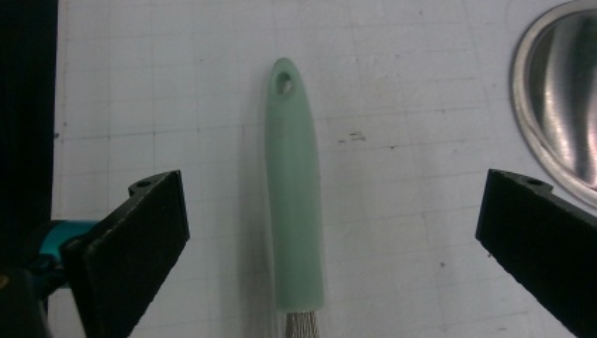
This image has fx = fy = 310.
Less than 86 millimetres from the camera: is that where the surface at (217, 223) is? Write 1 for yes and 0 for no. 0
How far apart, point to point, are the surface at (371, 152) and the handle seen at (294, 190)? Use a full sentence. Taking depth into account, the surface at (371, 152) and the handle seen at (294, 190) are 57 millimetres apart.
What's the camera-distance offset of the handle seen at (294, 190) beyond the surface at (545, 214)? Use a full sentence. The distance from the camera to the handle seen at (294, 190) exceeds that to the surface at (545, 214) by 69 millimetres.
Estimate, in the real 3D scene, the distance from the surface at (545, 214) to the surface at (359, 192). Use a full sentence. Taking depth into account, the surface at (545, 214) and the surface at (359, 192) are 100 millimetres apart.
